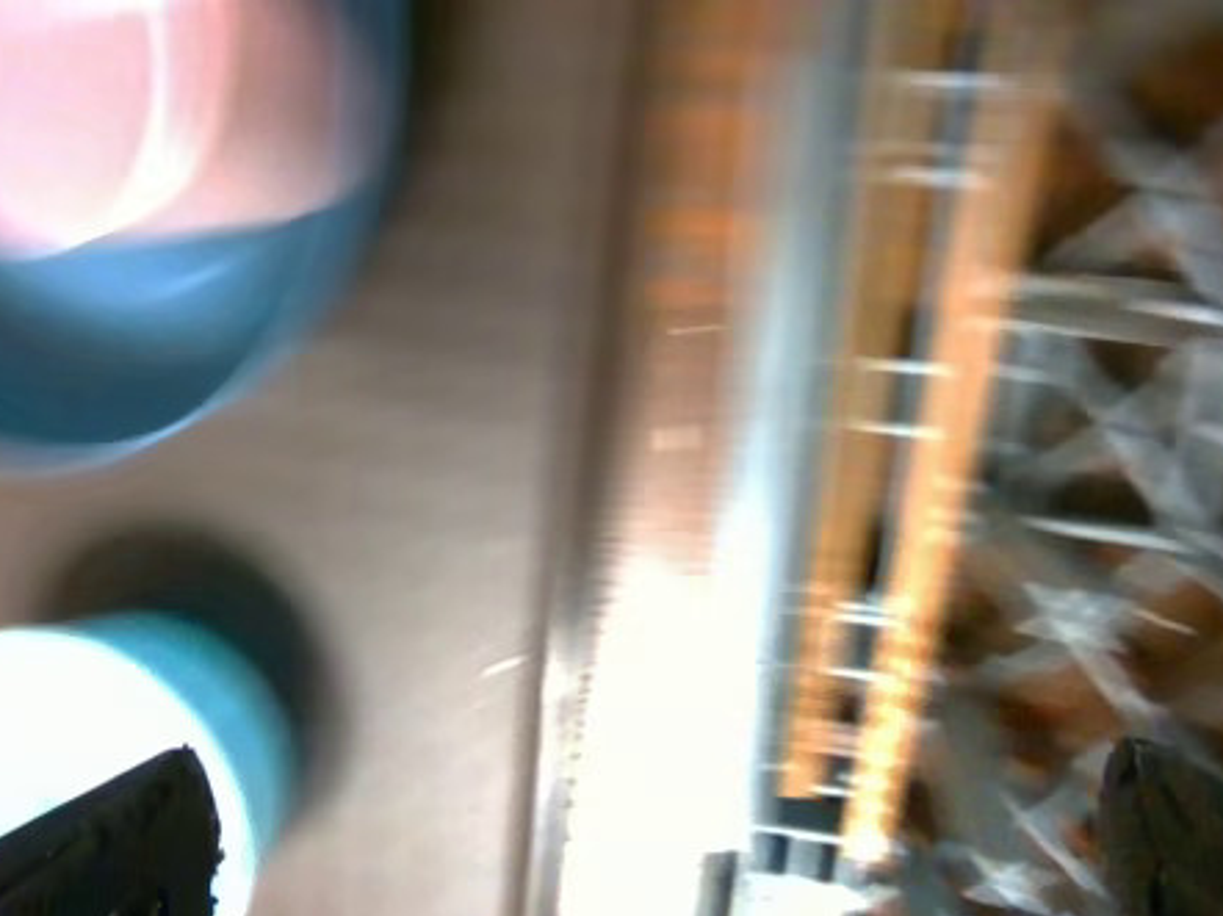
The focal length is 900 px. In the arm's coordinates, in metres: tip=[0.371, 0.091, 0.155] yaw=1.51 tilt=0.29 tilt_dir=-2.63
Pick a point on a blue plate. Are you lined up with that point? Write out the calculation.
Blue plate: pixel (56, 358)
Going straight down, the gripper lands at: (730, 511)
Offset right in the image ~ -0.198 m
Offset up in the image ~ 0.042 m
Image right, in the arm's axes = (cos(yaw), sin(yaw)) = (cos(1.51), sin(1.51)) = (0.061, 0.998)
Image up, in the arm's axes = (-sin(yaw), cos(yaw)) = (-0.998, 0.061)
Move = offset right * image right + offset up * image up = -0.198 * (0.061, 0.998) + 0.042 * (-0.998, 0.061) = (-0.054, -0.195) m
Goal = tip + move = (0.371, 0.091) + (-0.054, -0.195) = (0.317, -0.104) m
Length of the move = sqrt((-0.054)**2 + (-0.195)**2) = 0.202 m
Lined up (within 0.02 m)? 0.202 >= 0.02, so no
